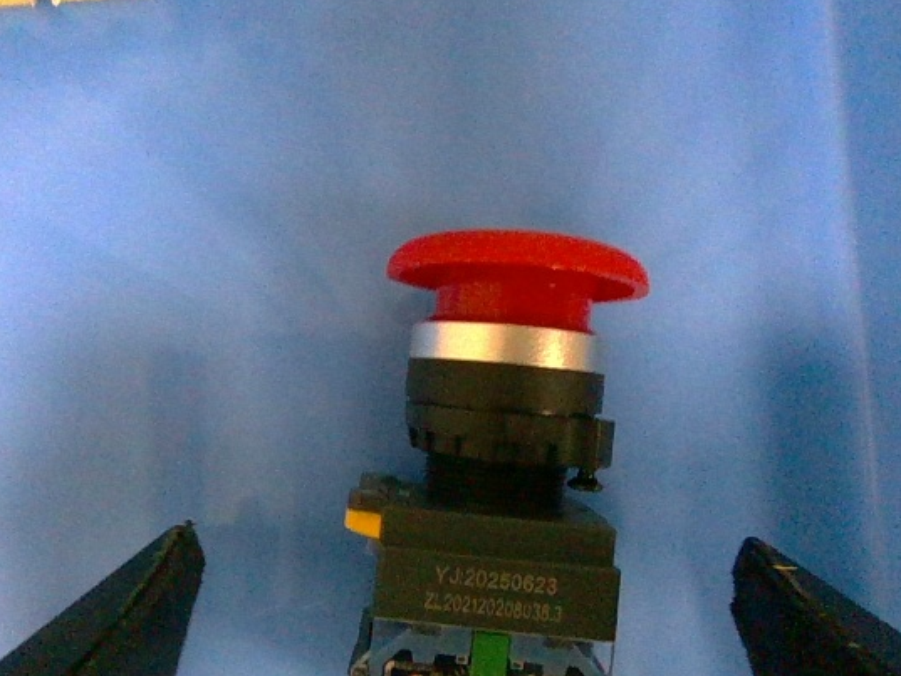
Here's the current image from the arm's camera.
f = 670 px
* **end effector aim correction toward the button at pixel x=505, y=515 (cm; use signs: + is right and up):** [0.5, 1.2]
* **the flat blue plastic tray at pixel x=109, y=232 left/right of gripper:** left
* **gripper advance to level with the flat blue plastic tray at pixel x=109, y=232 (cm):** 4.6
